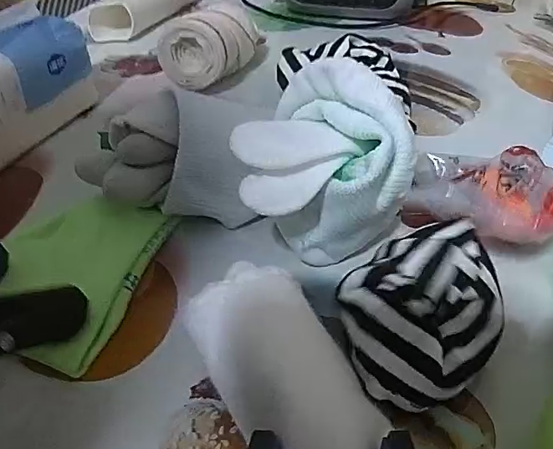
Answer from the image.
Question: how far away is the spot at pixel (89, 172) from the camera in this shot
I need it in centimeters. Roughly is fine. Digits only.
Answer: 21

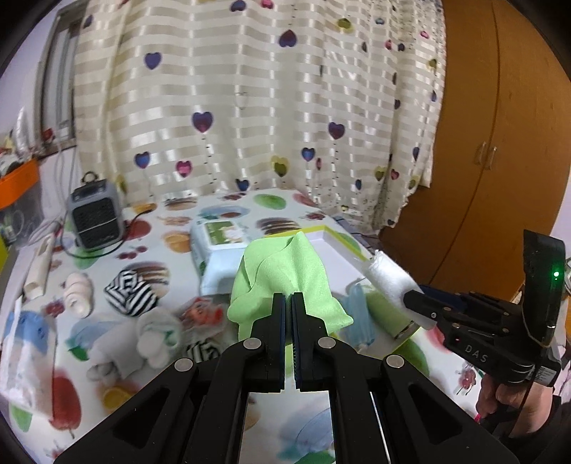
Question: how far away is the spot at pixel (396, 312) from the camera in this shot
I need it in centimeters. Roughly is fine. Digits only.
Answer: 27

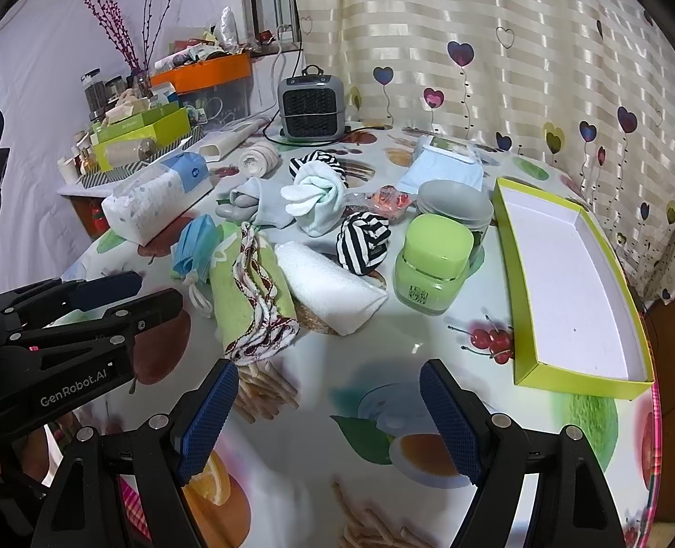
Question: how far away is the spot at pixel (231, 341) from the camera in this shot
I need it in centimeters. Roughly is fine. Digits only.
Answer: 16

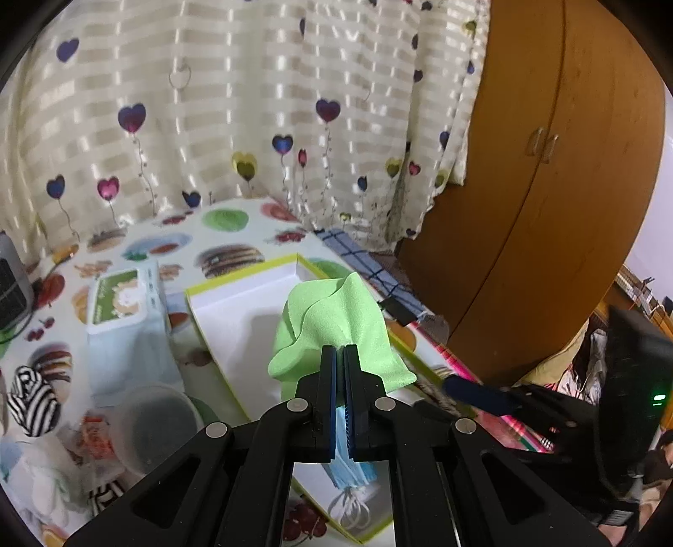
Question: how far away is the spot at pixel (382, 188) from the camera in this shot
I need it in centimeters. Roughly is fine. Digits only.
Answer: 79

